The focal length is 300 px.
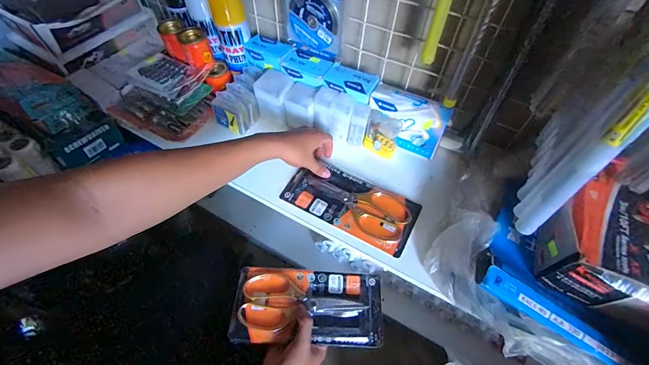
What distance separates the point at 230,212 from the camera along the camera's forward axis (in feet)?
2.840

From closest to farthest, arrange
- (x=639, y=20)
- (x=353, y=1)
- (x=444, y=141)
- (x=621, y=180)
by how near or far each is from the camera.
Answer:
(x=639, y=20), (x=621, y=180), (x=353, y=1), (x=444, y=141)

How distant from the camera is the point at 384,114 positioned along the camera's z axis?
55.5 centimetres

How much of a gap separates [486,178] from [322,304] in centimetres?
34.4

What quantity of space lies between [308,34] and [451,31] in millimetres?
258

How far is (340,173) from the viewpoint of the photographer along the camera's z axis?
57.4 centimetres

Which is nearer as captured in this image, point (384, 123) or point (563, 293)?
point (563, 293)

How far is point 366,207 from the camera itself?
529 mm

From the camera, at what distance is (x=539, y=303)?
1.244ft

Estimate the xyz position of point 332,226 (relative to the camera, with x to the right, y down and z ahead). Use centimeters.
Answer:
(1.3, 7.6, 52.1)

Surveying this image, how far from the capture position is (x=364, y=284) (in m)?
0.502

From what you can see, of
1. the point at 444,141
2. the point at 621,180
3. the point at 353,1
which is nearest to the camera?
the point at 621,180

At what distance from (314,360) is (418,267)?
0.676ft

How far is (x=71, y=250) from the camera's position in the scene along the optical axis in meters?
0.291

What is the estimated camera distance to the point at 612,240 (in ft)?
1.162

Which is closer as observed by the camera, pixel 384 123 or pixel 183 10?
pixel 384 123

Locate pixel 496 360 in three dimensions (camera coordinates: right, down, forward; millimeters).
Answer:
(389, 402, 685)

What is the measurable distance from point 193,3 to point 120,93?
24.8 centimetres

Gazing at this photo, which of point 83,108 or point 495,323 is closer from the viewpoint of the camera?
point 495,323

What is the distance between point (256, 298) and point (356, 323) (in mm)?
164

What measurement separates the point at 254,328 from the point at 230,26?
541 mm

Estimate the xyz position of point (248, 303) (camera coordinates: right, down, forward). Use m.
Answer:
(-0.120, 0.191, 0.481)

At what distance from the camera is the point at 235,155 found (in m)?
0.420
